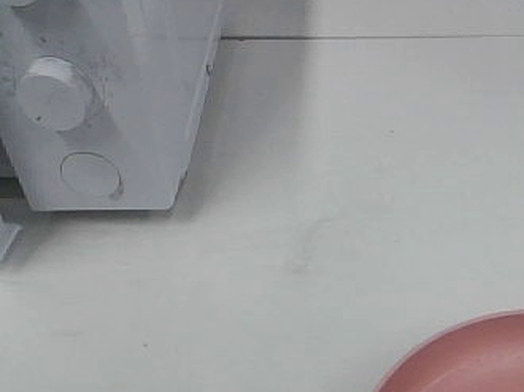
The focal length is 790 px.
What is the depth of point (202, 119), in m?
0.618
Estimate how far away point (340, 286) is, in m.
0.497
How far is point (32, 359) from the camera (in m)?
0.458
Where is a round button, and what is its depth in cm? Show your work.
Location: (54, 94)
Edge pixels: (36, 123), (76, 67)
Size in the image = √((76 − 36)² + (123 − 67)²) = 69 px
Actual size ≈ 3.9 cm
Depth = focal length × actual size ÷ size in the image = 790 × 3.9 ÷ 69 = 44.7 cm
